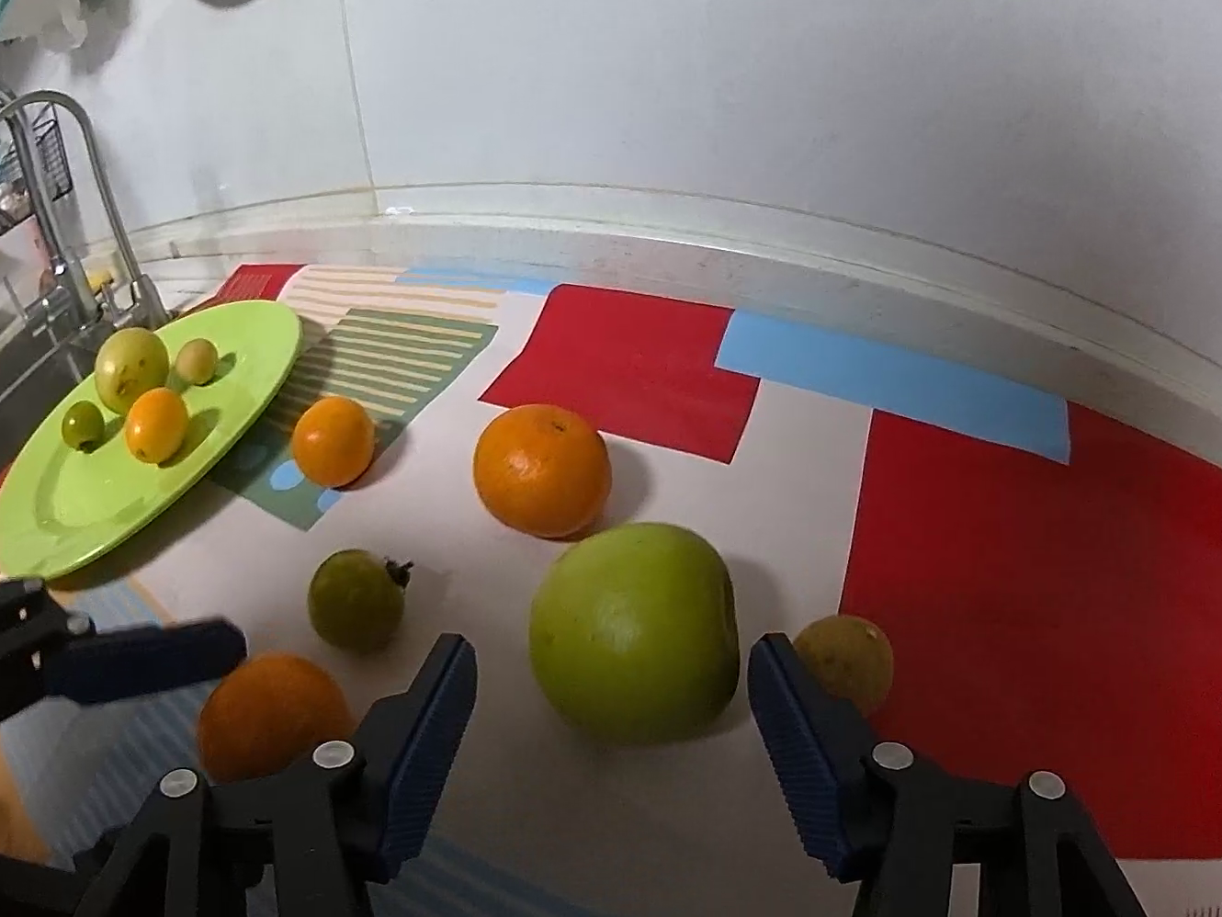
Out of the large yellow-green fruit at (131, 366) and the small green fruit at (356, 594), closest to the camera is the small green fruit.
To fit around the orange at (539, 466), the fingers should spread 4.2 cm.
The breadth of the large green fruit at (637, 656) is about 4.3 cm.
